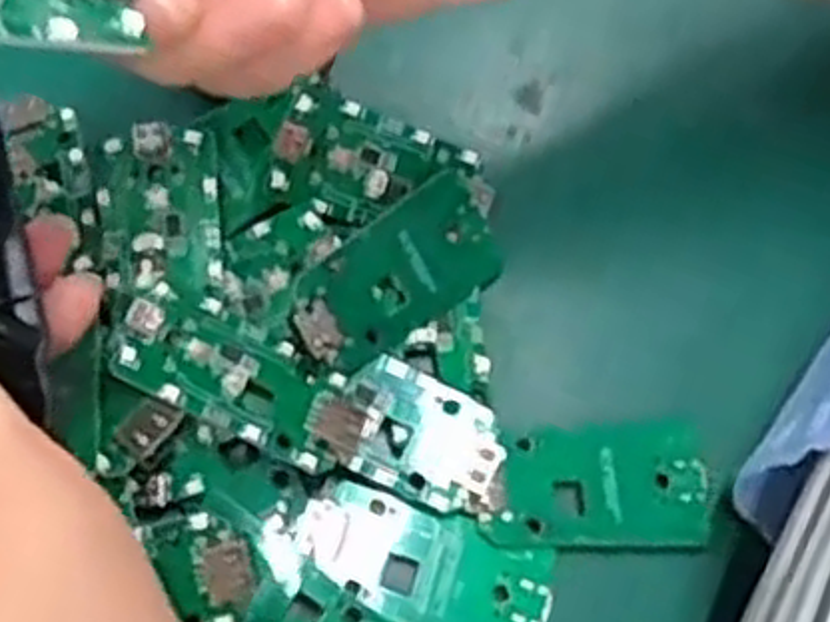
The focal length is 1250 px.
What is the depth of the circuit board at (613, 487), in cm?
32.3
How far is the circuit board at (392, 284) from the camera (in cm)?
33.5
